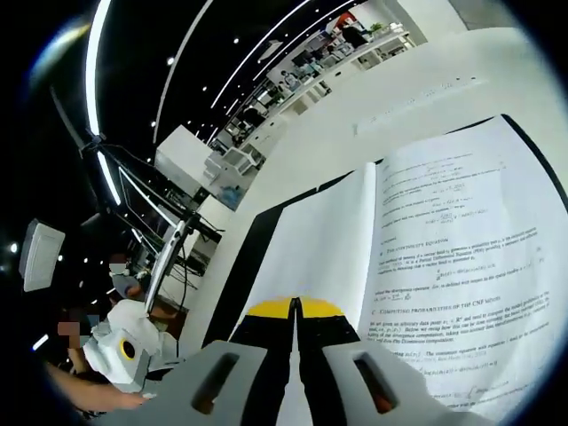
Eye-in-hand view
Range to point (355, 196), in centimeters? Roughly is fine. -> Its depth is about 21 centimeters.
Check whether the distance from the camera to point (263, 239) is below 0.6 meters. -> Yes
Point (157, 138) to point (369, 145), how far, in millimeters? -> Just about 4836 millimeters.
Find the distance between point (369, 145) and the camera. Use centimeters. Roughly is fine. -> Looks like 27 centimeters.
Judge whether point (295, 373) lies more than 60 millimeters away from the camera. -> Yes
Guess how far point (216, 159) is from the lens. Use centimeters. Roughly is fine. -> Around 345 centimeters.
